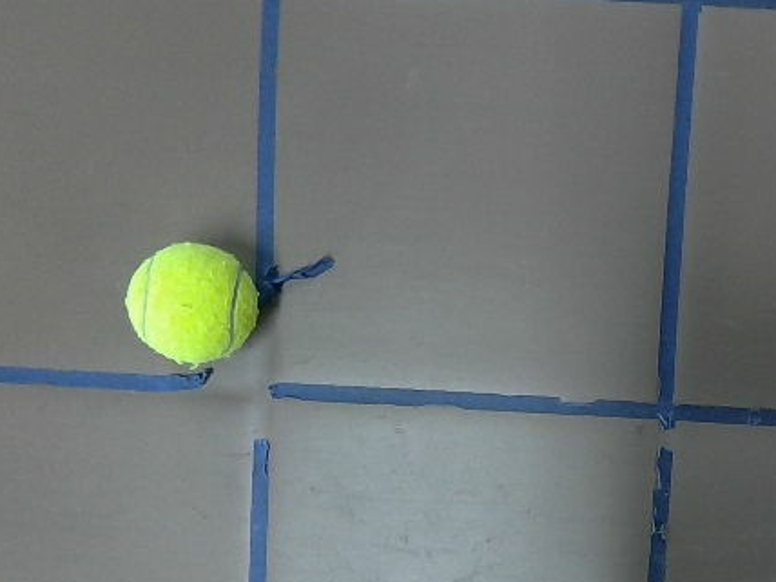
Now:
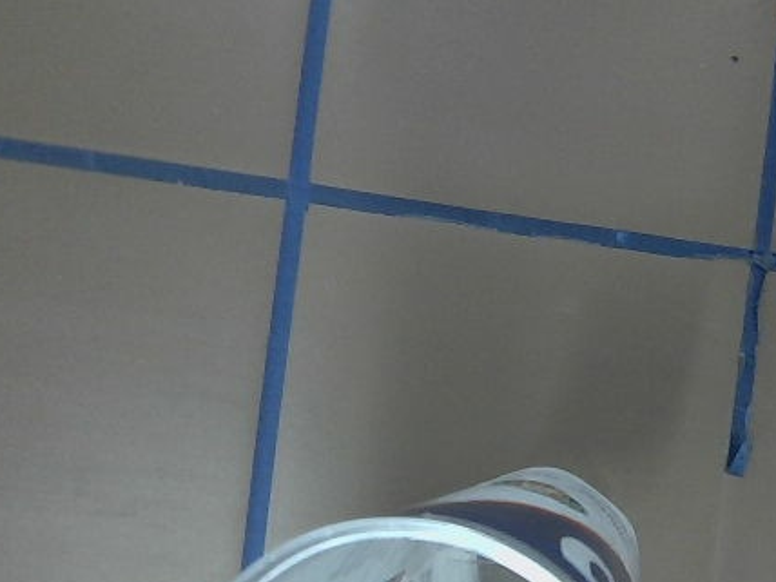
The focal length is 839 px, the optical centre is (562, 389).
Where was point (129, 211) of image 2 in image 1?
[553, 26]
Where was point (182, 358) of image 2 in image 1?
[602, 150]
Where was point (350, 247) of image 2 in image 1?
[737, 41]
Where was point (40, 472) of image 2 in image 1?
[497, 253]
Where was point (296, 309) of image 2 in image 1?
[694, 100]
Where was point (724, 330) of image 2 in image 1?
out of view
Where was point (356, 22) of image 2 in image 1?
out of view
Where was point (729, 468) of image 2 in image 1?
out of view
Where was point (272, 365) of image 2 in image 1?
[676, 151]
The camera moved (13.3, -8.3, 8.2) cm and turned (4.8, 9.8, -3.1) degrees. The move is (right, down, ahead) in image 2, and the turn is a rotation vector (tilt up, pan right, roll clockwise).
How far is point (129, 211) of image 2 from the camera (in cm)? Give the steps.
In image 1: (553, 26)
Lens distortion: small
Corrected for the turn = (553, 26) rotated by (-4.8, -9.8, 3.1) degrees = (428, 98)
Parallax in x = 428 − 129 = 299 px
Pixels from centre = 428 − 562 = -134 px
Depth = (focal length × move right − pixels from centre × move ahead) / parallax = (839 × 13.3 − (-134) × 8.2) / 299 = (11158.7 − (-1098.8)) / 299 = 12257.5 / 299 = 41.0 cm
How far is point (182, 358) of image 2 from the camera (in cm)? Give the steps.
In image 1: (602, 150)
Lens distortion: small
Corrected for the turn = (602, 150) rotated by (-4.8, -9.8, 3.1) degrees = (469, 222)
Parallax in x = 469 − 182 = 287 px
Pixels from centre = 469 − 562 = -93 px
Depth = (focal length × move right − pixels from centre × move ahead) / parallax = (839 × 13.3 − (-93) × 8.2) / 287 = (11158.7 − (-762.6)) / 287 = 11921.3 / 287 = 41.5 cm
